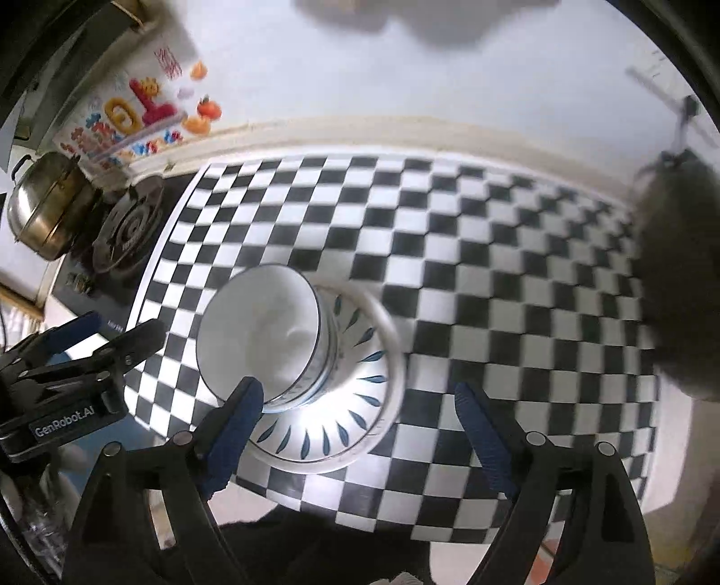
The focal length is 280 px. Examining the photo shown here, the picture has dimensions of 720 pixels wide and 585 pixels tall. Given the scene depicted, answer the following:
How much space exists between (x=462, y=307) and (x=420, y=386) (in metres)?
0.101

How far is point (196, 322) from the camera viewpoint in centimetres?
34.6

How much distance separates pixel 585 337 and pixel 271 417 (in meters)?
0.385

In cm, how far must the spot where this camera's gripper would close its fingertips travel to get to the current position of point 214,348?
13.1

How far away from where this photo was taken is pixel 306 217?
1.240ft

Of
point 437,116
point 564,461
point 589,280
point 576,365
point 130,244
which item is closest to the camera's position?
point 564,461

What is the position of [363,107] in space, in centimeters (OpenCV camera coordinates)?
(0.8, -32.1, 36.7)

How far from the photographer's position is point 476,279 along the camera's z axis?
31.0 cm

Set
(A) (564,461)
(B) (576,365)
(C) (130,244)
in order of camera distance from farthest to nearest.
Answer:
(C) (130,244) > (B) (576,365) > (A) (564,461)

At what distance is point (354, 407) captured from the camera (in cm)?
25.4

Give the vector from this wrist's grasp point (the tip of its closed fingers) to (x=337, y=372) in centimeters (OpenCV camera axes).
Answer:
(-2.2, 3.1, 14.4)

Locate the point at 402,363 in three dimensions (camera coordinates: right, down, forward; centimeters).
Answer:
(4.0, 5.3, 24.5)

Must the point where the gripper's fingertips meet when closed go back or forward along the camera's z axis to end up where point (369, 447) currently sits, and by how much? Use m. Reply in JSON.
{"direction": "forward", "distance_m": 0.096}

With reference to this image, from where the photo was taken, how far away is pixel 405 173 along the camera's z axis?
38.2cm

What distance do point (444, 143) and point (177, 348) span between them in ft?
1.723

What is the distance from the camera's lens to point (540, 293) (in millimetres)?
291

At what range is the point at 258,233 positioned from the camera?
382 mm

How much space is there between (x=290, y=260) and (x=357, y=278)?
9.5 centimetres

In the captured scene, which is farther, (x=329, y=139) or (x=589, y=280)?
(x=329, y=139)

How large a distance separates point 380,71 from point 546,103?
0.251m

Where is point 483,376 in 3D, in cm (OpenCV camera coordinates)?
(13.5, 7.7, 27.0)

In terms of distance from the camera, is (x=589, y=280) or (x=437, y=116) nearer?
(x=589, y=280)

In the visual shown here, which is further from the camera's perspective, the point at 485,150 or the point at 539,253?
the point at 485,150

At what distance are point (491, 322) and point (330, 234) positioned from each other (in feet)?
0.759

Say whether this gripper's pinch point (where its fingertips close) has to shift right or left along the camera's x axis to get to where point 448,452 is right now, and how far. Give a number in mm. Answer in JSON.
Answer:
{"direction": "right", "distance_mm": 92}

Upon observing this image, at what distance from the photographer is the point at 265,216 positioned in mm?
392

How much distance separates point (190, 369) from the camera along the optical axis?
322 mm
